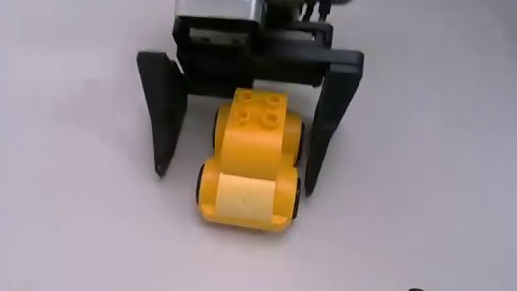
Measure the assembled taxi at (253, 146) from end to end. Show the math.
Actual size ≈ 8.3 cm
Opposite edges: (243, 227), (261, 90)
Size in pixels = √((261 − 243)² + (227 − 90)²) = 138 px
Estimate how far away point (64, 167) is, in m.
0.264
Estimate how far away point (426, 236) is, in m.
0.229
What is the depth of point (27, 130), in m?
0.286
